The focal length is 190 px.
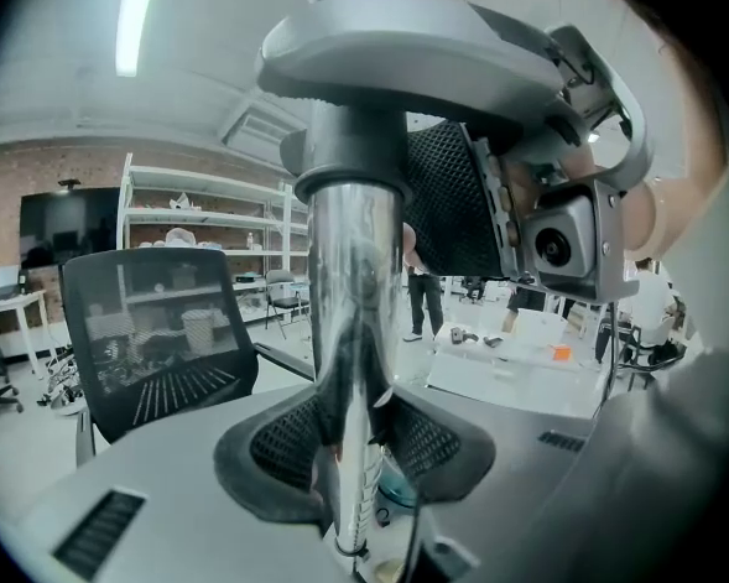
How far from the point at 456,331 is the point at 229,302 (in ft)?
5.003

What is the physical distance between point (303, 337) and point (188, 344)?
197.1 cm

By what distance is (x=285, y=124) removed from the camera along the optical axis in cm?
209.4

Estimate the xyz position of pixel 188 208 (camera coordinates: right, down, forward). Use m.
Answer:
(-2.045, -0.994, 1.575)

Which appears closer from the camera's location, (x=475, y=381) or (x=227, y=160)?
(x=475, y=381)

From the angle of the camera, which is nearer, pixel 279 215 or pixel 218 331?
pixel 218 331

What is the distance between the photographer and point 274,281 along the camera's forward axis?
236.9 cm

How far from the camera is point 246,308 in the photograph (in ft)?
8.021

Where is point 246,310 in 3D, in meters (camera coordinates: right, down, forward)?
(-1.693, 0.268, 2.410)

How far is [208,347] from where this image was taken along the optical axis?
447 millimetres

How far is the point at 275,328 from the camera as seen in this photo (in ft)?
8.035

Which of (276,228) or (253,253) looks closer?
(253,253)

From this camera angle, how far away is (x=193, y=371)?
39.4 cm

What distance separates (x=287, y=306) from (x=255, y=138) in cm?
249.4

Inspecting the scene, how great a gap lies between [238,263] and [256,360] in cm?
271.8

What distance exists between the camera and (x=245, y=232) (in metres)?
2.677

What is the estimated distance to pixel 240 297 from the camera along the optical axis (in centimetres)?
262.8
